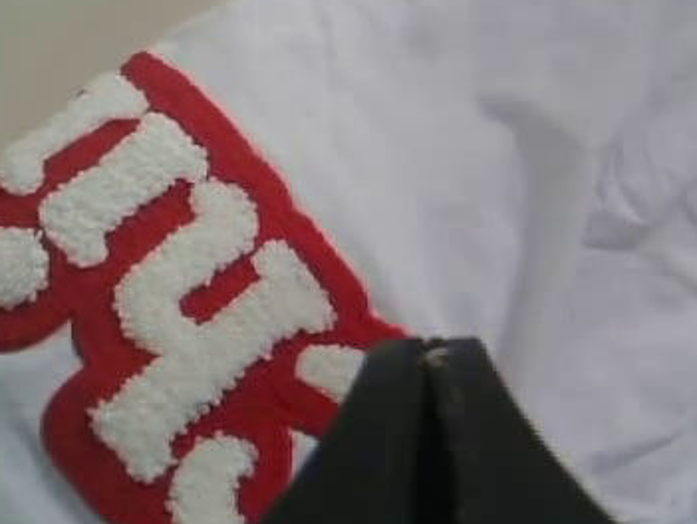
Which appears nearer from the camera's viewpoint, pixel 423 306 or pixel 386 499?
pixel 386 499

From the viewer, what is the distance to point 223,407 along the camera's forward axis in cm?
25.8

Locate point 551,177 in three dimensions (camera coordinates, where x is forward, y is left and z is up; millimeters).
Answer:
(295, -62, 26)

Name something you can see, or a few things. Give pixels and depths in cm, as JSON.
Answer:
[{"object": "logo", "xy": [161, 296], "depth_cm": 25.7}]

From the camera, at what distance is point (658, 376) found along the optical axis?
11.16 inches

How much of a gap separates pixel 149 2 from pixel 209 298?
4.00 inches

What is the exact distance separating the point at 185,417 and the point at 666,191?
0.157 metres

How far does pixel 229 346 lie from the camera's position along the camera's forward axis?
0.850 ft

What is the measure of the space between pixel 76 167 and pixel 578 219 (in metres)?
0.145

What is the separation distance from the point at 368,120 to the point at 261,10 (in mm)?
48

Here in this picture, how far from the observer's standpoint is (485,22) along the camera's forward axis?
0.306m

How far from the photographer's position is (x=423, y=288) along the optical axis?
278mm

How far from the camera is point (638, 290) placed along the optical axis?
28.9 centimetres

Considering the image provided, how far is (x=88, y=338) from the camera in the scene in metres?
0.253

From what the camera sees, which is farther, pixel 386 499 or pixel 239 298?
pixel 239 298

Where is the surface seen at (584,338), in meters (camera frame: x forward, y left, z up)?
(0.283, -0.068, -0.022)

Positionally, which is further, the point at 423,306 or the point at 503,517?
the point at 423,306

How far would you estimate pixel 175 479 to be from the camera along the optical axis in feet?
0.827
